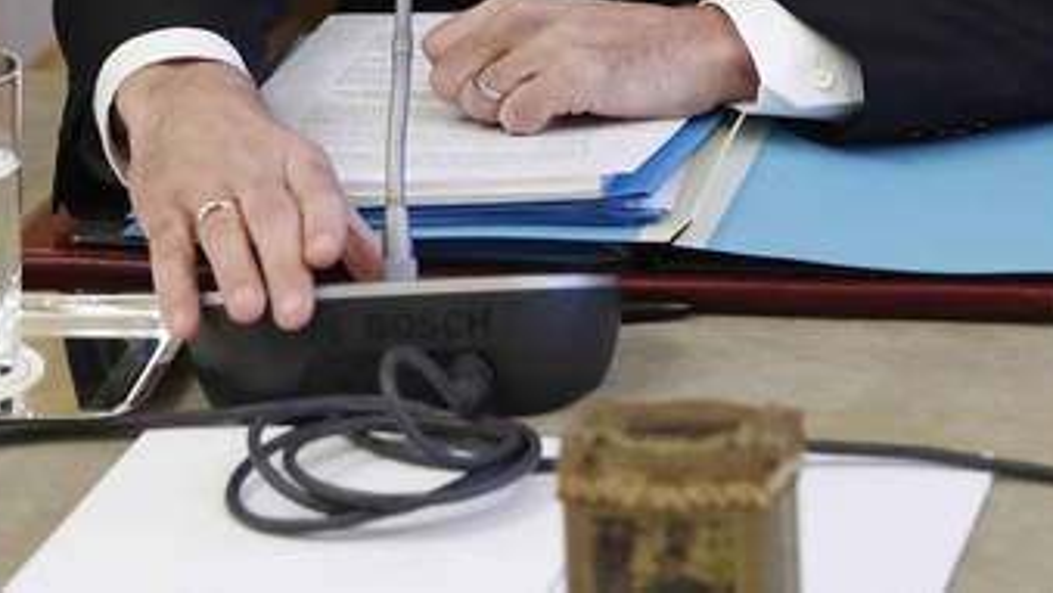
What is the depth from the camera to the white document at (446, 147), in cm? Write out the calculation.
Edges: (282, 121), (691, 121)
Real size across the view ≈ 15.4 cm
Size in pixels = 691 − 282 = 409 px
Focal length ≈ 8410 px
Depth = focal length × real size / size in pixels = 8410 × 15.4 / 409 = 316.7 cm
